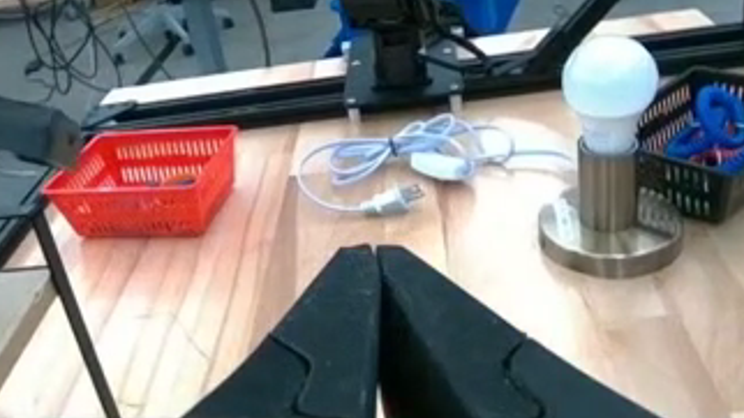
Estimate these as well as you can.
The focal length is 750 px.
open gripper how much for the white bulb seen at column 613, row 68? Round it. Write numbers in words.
two inches
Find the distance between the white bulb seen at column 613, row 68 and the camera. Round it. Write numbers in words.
nineteen inches
